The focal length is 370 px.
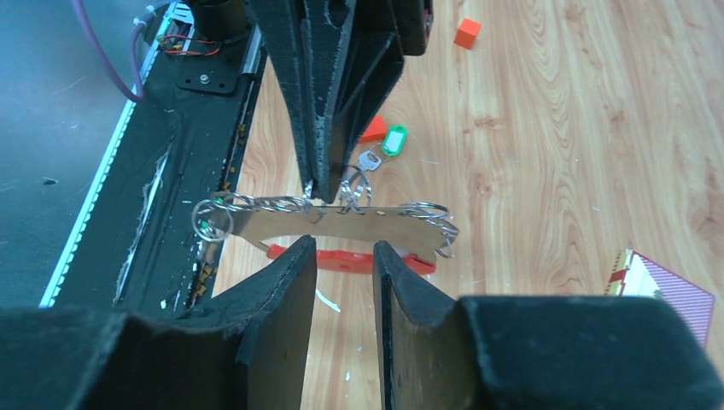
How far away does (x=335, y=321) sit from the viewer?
35.2 cm

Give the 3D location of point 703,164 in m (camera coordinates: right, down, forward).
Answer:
(0.437, -0.049, 0.460)

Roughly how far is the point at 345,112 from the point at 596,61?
20.37 inches

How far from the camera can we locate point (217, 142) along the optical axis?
0.415 m

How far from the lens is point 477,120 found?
457 millimetres

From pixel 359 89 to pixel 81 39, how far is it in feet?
1.573

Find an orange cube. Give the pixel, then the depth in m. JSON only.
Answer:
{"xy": [466, 32], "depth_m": 0.485}

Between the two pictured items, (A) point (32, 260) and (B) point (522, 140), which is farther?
(B) point (522, 140)

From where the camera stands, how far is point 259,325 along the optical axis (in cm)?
6.9

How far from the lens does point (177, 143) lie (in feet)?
1.337

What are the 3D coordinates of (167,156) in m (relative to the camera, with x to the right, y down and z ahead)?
(-0.209, -0.051, 0.400)

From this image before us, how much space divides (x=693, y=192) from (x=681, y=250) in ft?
0.278

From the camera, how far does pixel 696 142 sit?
1.551 ft

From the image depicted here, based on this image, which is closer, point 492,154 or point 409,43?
point 409,43

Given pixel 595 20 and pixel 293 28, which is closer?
pixel 293 28

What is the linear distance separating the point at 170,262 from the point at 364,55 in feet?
0.994

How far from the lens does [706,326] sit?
0.358 meters

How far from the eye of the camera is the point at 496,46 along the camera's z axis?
508mm
